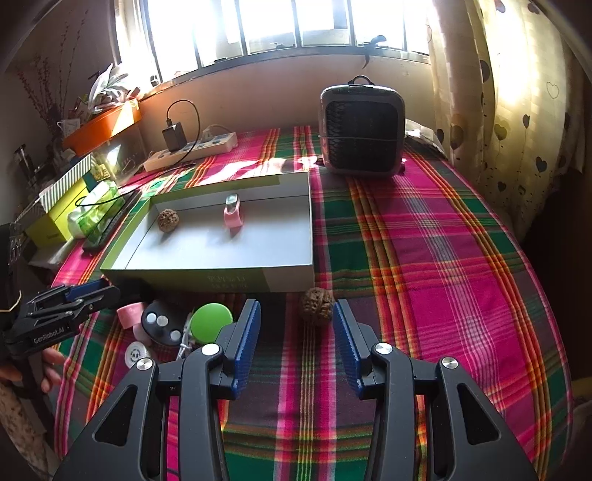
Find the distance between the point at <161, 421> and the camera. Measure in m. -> The point at <161, 421> sits about 0.048 m away.
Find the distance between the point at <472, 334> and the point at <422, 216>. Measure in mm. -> Looks like 153 mm.
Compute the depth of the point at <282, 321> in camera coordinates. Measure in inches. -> 7.0 in, roughly.
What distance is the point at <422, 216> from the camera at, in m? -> It's roughly 0.243 m from the lens.
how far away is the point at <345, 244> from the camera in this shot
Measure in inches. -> It's roughly 8.9 in from the lens.
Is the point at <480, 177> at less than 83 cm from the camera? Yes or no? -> yes
